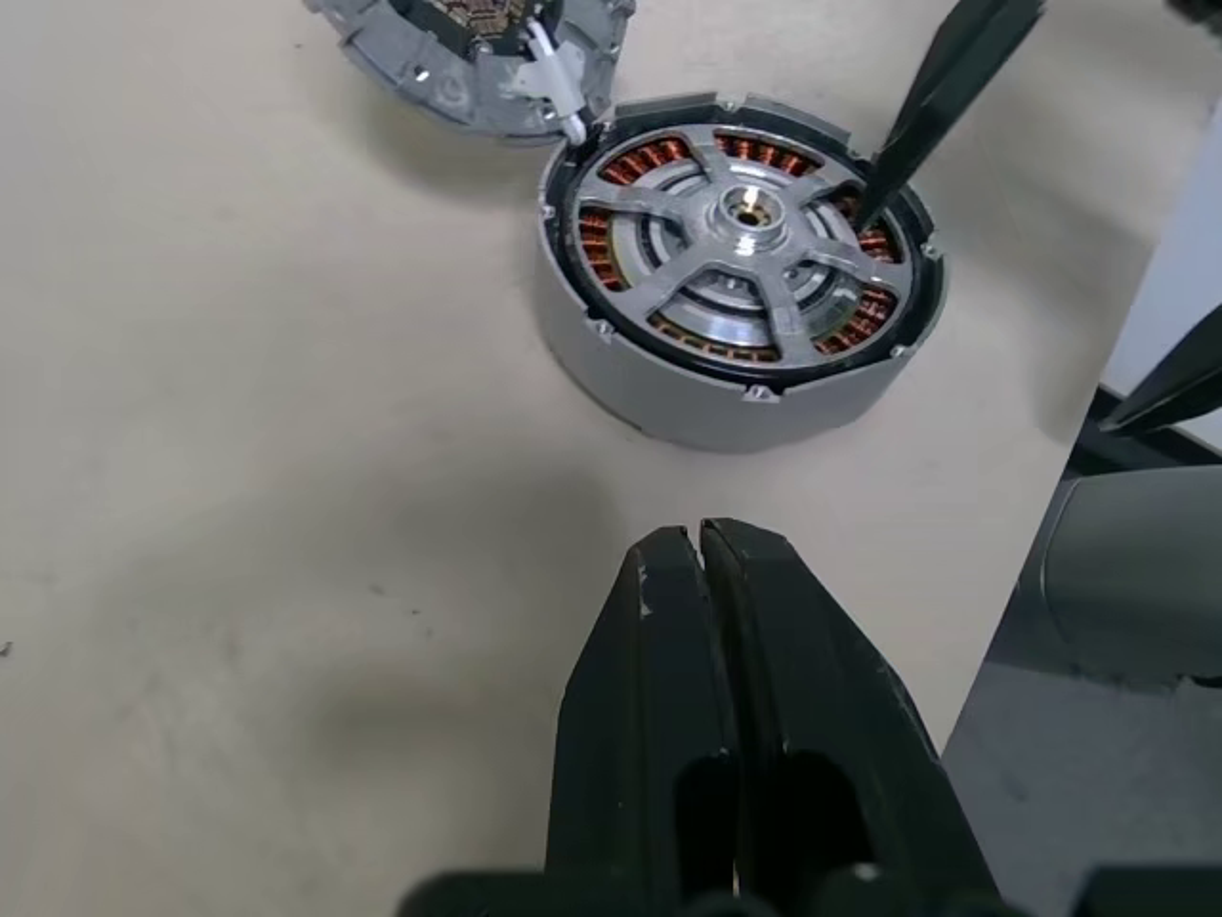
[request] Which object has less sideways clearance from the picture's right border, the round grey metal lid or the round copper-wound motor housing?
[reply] the round copper-wound motor housing
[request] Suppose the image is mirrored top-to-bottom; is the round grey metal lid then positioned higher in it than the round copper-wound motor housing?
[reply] no
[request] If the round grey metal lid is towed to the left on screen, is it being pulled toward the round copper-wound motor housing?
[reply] no
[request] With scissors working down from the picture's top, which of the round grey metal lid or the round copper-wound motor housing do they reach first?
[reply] the round grey metal lid
